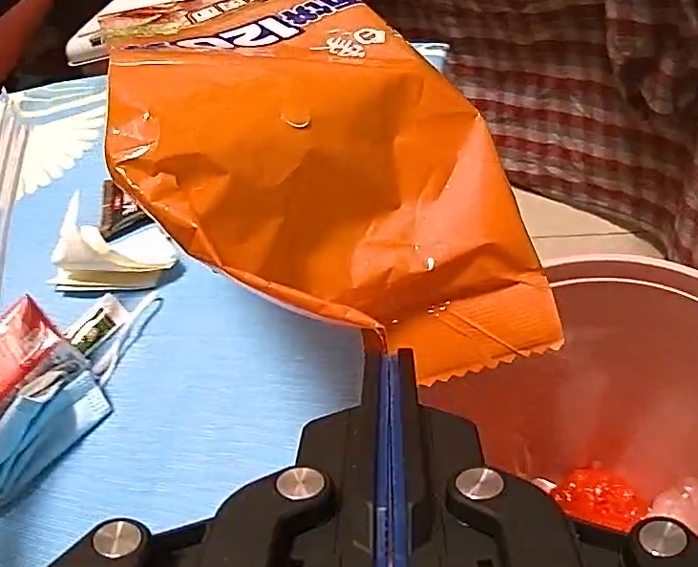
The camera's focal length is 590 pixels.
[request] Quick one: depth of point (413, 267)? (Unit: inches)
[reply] 5.1 inches
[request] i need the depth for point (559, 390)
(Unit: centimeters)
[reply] 40.6 centimeters
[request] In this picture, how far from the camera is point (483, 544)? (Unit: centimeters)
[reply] 7.3 centimeters
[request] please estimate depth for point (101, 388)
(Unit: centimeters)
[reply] 30.2 centimeters
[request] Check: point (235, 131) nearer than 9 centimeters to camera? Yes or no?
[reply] no
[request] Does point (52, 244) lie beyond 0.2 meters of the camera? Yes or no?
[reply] yes
